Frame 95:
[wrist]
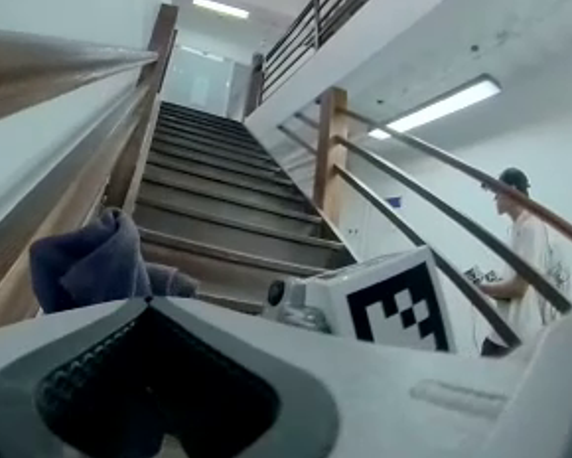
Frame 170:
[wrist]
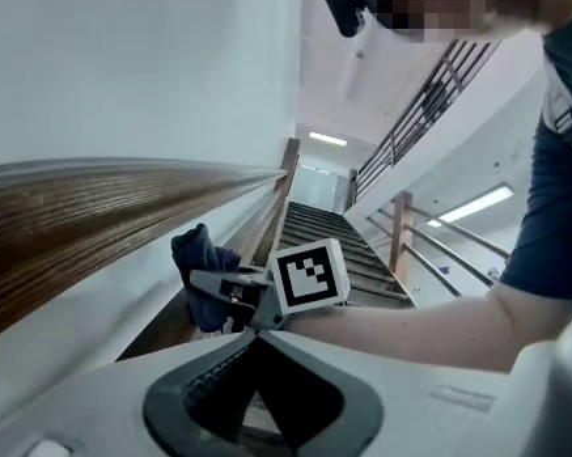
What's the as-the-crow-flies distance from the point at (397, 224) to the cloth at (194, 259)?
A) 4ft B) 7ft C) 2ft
B)
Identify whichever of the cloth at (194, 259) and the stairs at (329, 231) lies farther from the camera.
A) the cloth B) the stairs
B)
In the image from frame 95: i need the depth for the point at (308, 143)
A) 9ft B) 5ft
A)
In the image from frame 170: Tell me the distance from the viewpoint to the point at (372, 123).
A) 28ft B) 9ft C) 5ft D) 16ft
D)
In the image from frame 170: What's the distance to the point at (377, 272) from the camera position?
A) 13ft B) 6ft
B)
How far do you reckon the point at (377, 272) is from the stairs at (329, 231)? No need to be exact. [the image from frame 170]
3ft
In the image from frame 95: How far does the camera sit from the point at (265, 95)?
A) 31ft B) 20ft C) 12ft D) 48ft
C)
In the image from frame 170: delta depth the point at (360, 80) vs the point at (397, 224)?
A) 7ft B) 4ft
A)
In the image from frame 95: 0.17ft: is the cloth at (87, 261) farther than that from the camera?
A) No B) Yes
B)
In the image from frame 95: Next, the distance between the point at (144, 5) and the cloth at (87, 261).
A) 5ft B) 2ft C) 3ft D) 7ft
A)
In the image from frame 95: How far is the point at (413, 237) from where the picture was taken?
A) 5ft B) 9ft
A)
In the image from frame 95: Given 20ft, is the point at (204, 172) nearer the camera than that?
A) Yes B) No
A)
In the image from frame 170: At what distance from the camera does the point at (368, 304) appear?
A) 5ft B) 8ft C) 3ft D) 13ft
A)
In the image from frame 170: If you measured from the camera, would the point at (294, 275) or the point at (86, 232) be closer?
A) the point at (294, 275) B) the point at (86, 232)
B)
